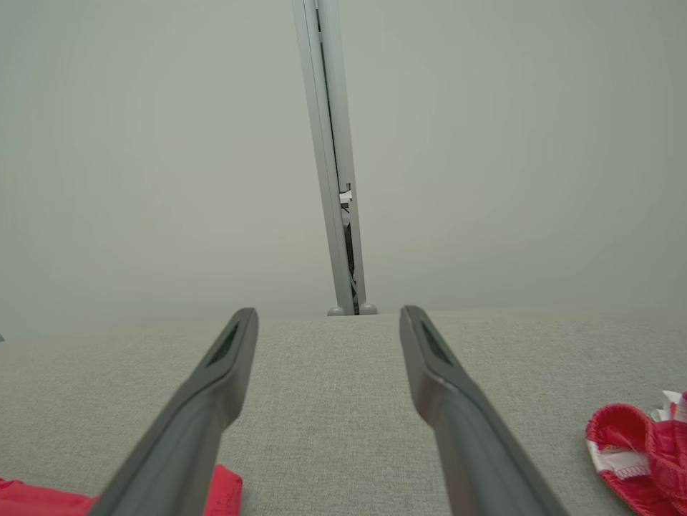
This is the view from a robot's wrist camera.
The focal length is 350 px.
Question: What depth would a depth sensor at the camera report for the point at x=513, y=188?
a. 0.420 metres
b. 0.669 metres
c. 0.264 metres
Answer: b.

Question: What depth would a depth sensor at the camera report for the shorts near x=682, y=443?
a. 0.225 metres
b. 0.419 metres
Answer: a.

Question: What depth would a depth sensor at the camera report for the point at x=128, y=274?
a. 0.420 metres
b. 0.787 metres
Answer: b.

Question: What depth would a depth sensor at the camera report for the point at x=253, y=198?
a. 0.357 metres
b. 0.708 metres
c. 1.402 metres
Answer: b.

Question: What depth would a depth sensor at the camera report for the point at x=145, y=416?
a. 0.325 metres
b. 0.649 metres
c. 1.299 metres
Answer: a.

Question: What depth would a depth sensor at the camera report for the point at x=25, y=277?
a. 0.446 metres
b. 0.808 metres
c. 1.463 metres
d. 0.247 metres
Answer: b.

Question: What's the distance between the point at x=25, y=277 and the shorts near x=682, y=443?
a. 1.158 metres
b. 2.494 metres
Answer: a.

